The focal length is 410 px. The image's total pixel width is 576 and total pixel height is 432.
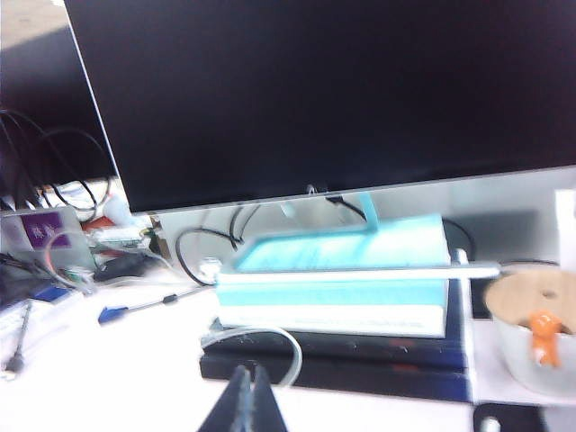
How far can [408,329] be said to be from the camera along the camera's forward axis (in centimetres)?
40.0

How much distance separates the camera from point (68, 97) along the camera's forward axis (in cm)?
86.5

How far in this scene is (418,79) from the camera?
0.389m

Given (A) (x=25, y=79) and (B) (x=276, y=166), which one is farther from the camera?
(A) (x=25, y=79)

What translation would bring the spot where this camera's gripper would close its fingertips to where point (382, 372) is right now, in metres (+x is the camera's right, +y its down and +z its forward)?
(0.094, 0.113, 0.296)

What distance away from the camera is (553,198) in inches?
21.40

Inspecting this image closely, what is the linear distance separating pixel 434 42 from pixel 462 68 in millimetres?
35

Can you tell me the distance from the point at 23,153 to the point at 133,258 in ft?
1.331

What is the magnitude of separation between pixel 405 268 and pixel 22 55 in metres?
0.911

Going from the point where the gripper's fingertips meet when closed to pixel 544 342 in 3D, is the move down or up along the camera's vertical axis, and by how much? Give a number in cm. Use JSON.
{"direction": "down", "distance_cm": 6.2}

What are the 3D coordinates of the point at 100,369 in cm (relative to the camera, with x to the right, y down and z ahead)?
(-25.1, 20.2, 53.6)

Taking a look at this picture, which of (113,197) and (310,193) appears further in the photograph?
(113,197)

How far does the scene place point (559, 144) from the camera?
0.373 m

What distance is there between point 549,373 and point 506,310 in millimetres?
58

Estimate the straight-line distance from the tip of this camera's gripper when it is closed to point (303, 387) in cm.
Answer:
36.3

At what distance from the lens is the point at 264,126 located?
0.451m

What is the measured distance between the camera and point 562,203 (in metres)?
0.441

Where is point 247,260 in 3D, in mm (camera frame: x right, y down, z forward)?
(-60, 59, 527)

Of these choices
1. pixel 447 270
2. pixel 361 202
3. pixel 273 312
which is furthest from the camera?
pixel 361 202

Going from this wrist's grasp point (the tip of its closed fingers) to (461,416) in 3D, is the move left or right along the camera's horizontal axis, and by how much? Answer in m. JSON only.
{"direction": "right", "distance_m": 0.155}

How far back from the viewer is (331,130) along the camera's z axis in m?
0.430

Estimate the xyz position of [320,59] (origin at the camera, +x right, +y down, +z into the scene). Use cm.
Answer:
(2.7, -15.4, 40.9)

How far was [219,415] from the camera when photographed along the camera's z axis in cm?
7.9

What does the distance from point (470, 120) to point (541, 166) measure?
0.078 m

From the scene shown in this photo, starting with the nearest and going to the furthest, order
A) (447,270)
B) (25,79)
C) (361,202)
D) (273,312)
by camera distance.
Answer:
(447,270), (273,312), (361,202), (25,79)

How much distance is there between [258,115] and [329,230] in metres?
0.200

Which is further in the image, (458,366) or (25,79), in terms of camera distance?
(25,79)
